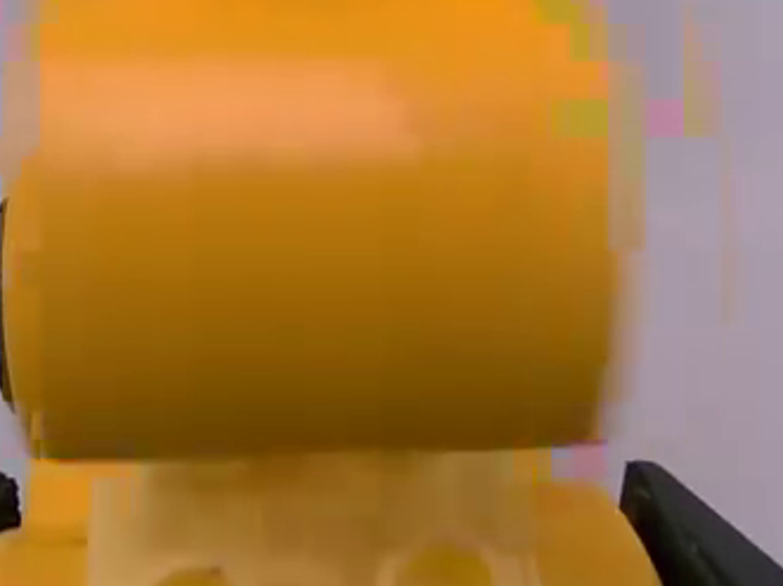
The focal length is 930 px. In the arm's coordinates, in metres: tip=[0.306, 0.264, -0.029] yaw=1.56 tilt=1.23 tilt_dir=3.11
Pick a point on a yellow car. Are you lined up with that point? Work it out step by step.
Yellow car: pixel (329, 516)
Going straight down, the gripper lands at: (314, 525)
Offset right in the picture ≈ 0.000 m
Offset up in the picture ≈ -0.013 m
Picture right, in the arm's axes = (cos(yaw), sin(yaw)) = (cos(1.56), sin(1.56)) = (0.011, 1.000)
Picture up, in the arm's axes = (-sin(yaw), cos(yaw)) = (-1.000, 0.011)
Move = offset right · picture right + offset up · picture up = 0.000 · (0.011, 1.000) + (-0.013) · (-1.000, 0.011) = (0.013, 0.000) m
Target = tip + move = (0.306, 0.264) + (0.013, 0.000) = (0.319, 0.264) m
Length of the move = √(0.013² + 0.000²) = 0.013 m
Lined up (within 0.02 m)? 0.013 < 0.02, so yes
